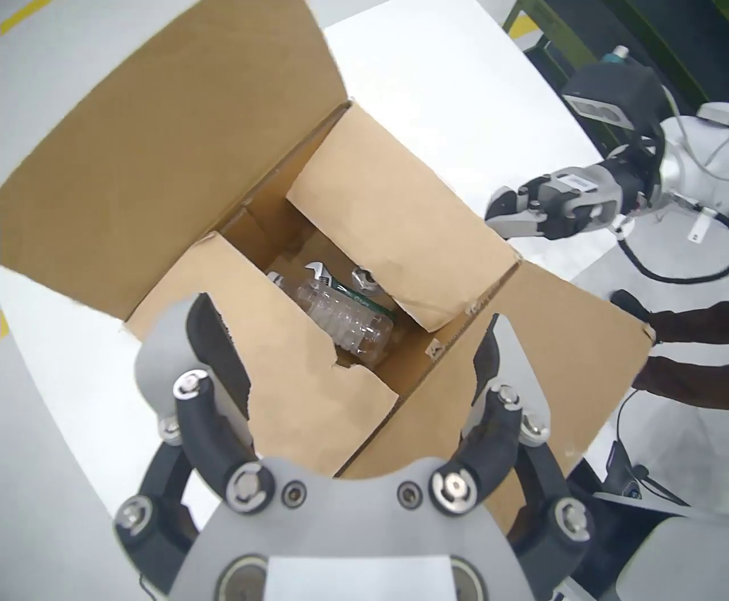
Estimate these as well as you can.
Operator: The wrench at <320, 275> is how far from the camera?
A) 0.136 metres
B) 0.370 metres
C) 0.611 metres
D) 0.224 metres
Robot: B
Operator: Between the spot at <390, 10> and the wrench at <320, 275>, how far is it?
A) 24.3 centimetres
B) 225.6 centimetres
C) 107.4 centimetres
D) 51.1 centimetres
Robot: D
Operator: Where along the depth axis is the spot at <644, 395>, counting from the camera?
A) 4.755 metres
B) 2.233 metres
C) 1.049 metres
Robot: C
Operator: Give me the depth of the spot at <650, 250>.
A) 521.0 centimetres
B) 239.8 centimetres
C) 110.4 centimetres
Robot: C
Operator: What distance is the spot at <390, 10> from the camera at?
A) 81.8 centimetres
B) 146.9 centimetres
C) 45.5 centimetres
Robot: C
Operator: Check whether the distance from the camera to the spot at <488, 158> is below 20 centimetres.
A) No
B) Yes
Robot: A
